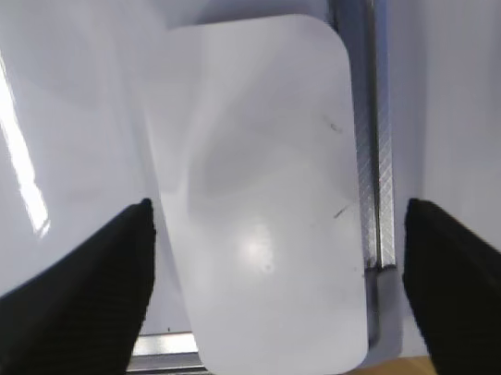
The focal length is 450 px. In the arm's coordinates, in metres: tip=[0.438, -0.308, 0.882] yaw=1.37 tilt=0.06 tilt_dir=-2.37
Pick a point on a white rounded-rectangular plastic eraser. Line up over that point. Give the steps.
White rounded-rectangular plastic eraser: at (265, 199)
Where the gripper would land: (278, 195)
Offset right in the picture ~ -0.004 m
Offset up in the picture ~ -0.002 m
Picture right, in the arm's axes = (cos(yaw), sin(yaw)) = (cos(1.37), sin(1.37)) = (0.199, 0.980)
Picture up, in the arm's axes = (-sin(yaw), cos(yaw)) = (-0.980, 0.199)
Move = offset right * picture right + offset up * picture up = -0.004 * (0.199, 0.980) + (-0.002) * (-0.980, 0.199) = (0.001, -0.004) m
Target = tip + move = (0.438, -0.308) + (0.001, -0.004) = (0.439, -0.312) m
Length of the move = sqrt(0.001**2 + (-0.004)**2) = 0.004 m
Lined up before the move (within 0.02 m)? 0.004 < 0.02, so yes
